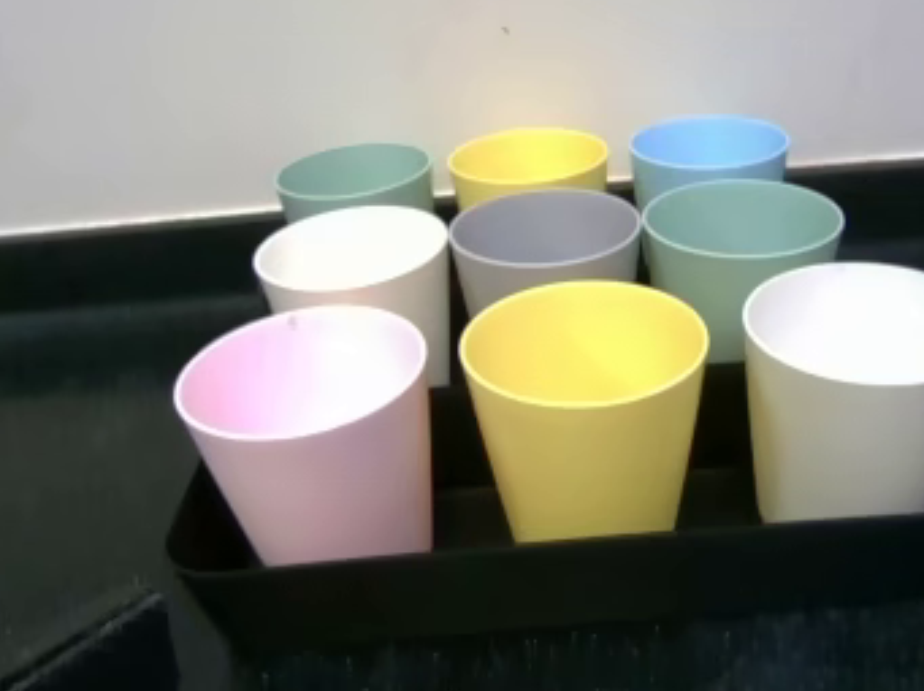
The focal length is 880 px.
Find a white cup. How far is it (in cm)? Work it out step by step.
Location: (873, 340)
Edges: (868, 264), (884, 512)
Size in pixels = √((884 - 868)² + (512 - 264)²) = 249 px
Real size ≈ 8.3 cm
Depth = focal length · real size / size in pixels = 880 · 8.3 / 249 = 29.3 cm
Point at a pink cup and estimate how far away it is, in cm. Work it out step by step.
Location: (302, 388)
Edges: (295, 309), (316, 560)
Size in pixels = √((316 - 295)² + (560 - 309)²) = 252 px
Real size ≈ 8.4 cm
Depth = focal length · real size / size in pixels = 880 · 8.4 / 252 = 29.3 cm
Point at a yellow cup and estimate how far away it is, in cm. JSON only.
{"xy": [583, 353], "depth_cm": 31.3}
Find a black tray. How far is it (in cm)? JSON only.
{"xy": [730, 564], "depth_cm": 27.5}
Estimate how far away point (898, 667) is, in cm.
26.8
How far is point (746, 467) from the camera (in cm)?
35.0
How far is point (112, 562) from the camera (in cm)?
33.2
